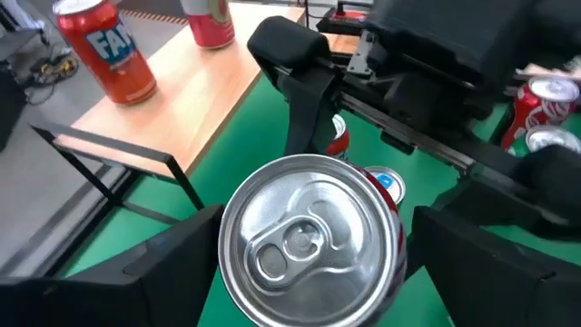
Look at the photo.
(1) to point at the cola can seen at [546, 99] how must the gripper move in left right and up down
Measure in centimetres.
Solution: right: 31.2, up: 0.9
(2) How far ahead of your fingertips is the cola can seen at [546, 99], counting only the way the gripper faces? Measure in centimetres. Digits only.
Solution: 28.4
